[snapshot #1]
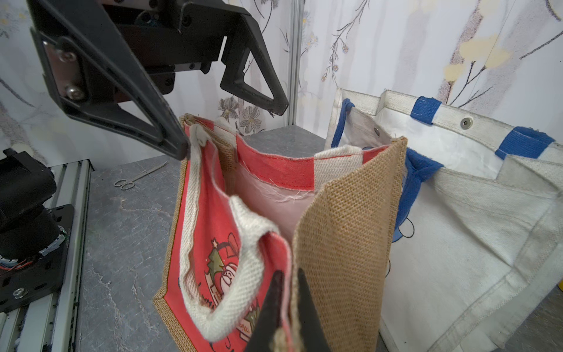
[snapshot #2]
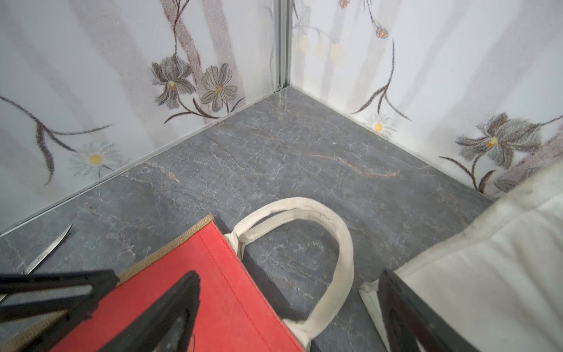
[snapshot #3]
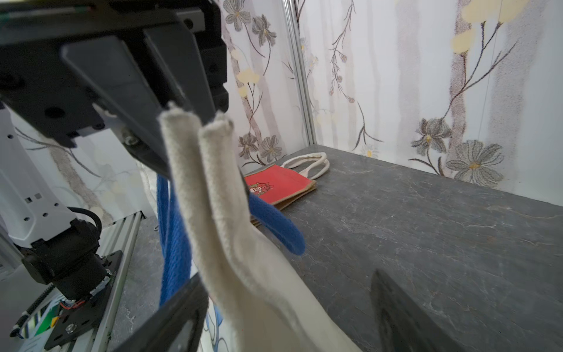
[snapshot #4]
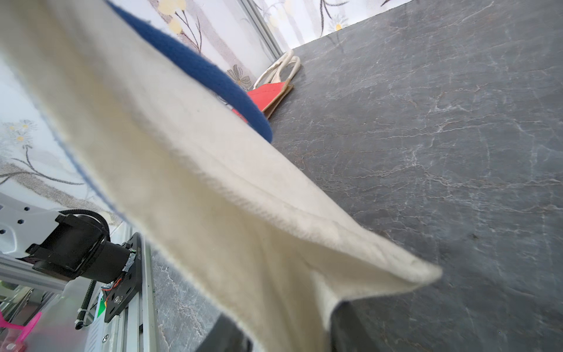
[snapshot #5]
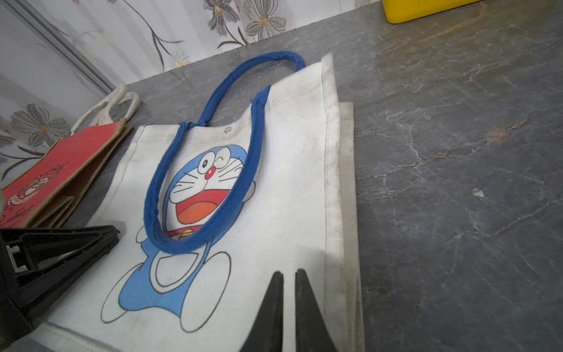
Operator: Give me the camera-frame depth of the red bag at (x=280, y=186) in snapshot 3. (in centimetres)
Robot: 57.0
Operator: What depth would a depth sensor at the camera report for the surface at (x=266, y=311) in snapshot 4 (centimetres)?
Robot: 6.8
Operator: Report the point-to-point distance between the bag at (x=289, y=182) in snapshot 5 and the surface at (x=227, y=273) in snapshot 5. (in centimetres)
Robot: 8.5
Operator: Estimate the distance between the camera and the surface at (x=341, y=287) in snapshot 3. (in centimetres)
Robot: 29.9
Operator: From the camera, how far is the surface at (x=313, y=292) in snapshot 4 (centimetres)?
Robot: 7.8
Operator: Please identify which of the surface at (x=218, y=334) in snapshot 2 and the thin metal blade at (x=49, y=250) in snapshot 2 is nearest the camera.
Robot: surface at (x=218, y=334) in snapshot 2
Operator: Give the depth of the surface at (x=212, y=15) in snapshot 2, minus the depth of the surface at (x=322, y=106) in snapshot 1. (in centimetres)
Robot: -39.3
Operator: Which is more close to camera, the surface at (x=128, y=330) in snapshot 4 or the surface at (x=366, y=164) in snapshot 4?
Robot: surface at (x=366, y=164) in snapshot 4
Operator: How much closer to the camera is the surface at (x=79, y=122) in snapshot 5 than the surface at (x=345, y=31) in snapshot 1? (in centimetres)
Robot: 16.9
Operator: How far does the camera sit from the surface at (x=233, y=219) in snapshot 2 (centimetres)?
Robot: 31.6
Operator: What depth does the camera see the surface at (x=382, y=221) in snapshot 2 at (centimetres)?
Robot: 32.5
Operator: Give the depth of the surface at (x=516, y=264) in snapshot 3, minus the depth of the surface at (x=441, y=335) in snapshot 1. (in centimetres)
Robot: 7.8
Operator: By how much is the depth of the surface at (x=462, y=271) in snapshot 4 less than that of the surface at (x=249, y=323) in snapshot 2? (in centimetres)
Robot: 9.2
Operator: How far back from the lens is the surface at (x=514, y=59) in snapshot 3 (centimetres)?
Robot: 35.0
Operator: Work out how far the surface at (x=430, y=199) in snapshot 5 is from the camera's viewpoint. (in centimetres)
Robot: 15.4
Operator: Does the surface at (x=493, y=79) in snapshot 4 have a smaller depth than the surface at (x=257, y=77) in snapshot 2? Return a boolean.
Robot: true
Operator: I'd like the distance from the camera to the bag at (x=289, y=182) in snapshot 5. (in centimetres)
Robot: 17.9
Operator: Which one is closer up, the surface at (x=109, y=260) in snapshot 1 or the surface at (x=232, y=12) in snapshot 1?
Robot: surface at (x=232, y=12) in snapshot 1
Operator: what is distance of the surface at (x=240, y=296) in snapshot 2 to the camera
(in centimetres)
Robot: 23.5
